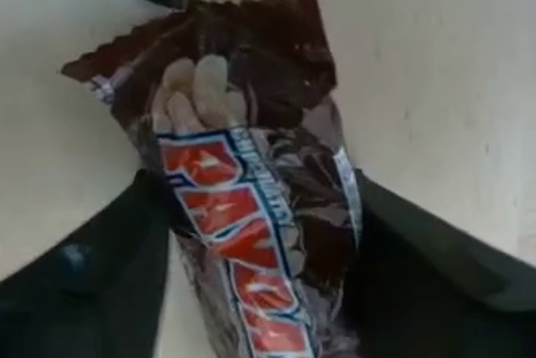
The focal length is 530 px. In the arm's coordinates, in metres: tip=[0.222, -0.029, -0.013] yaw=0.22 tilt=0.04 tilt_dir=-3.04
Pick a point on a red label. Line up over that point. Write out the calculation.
Red label: at (253, 200)
Spot straight below the gripper: (262, 198)
Gap right in the picture ≈ -0.003 m
Gap up in the picture ≈ 0.014 m
Picture right, in the arm's axes = (cos(yaw), sin(yaw)) = (cos(0.22), sin(0.22)) = (0.976, 0.218)
Picture up, in the arm's axes = (-sin(yaw), cos(yaw)) = (-0.218, 0.976)
Move = gap right × picture right + gap up × picture up = -0.003 × (0.976, 0.218) + 0.014 × (-0.218, 0.976) = (-0.006, 0.013) m
New position = tip + move = (0.222, -0.029) + (-0.006, 0.013) = (0.216, -0.016) m
Length of the move = √((-0.006)² + 0.013²) = 0.014 m
Lined up before the move (within 0.02 m)? 0.014 < 0.02, so yes
